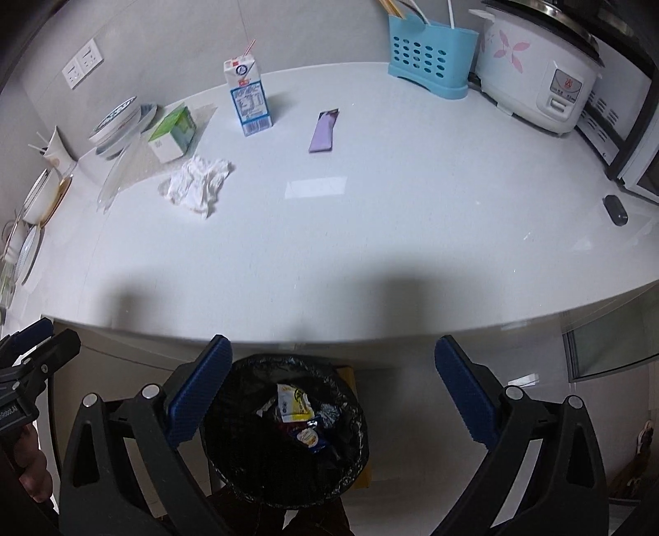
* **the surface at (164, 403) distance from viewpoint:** 6 cm
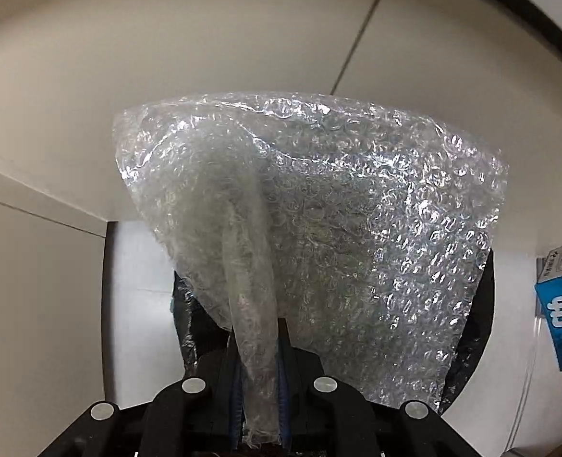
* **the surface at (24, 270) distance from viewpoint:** 35 cm
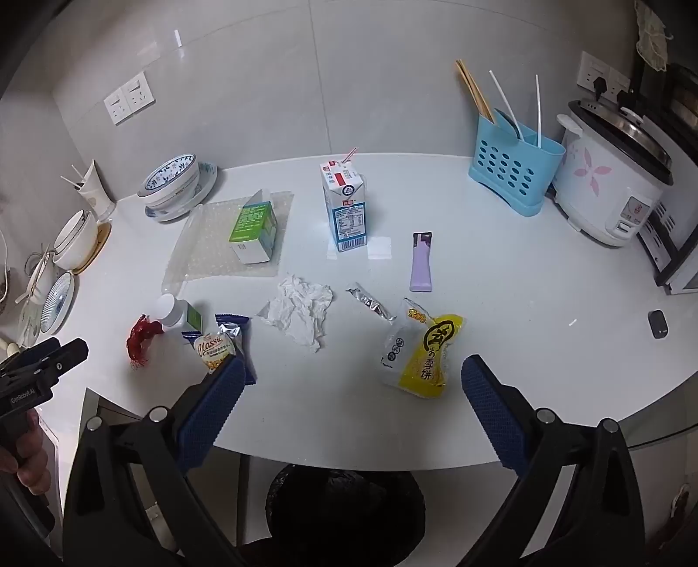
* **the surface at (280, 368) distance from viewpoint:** 29 cm
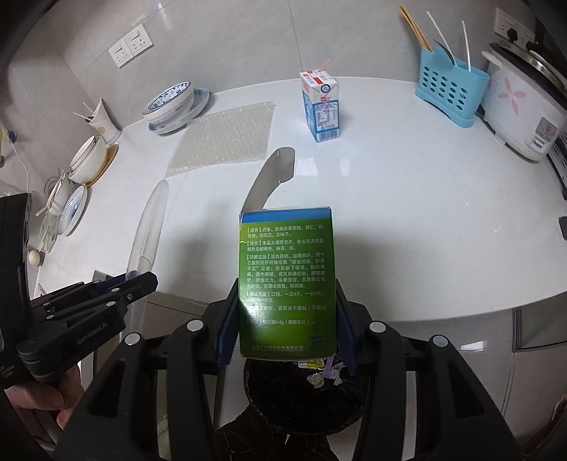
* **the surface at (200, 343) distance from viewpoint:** 7 cm
